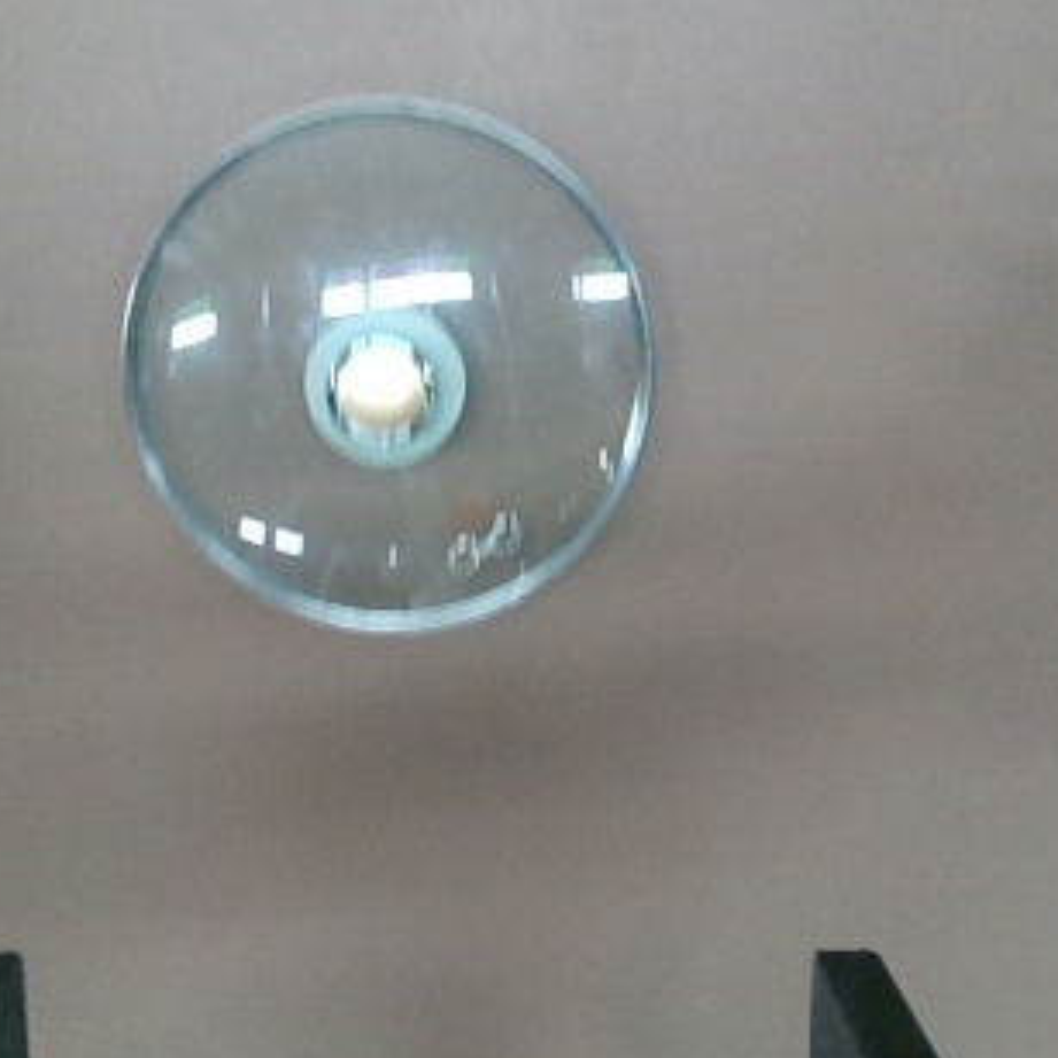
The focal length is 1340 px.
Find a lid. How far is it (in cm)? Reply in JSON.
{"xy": [384, 342], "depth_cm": 57.2}
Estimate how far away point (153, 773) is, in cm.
64.5
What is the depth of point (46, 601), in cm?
62.9
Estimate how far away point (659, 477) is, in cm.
62.1
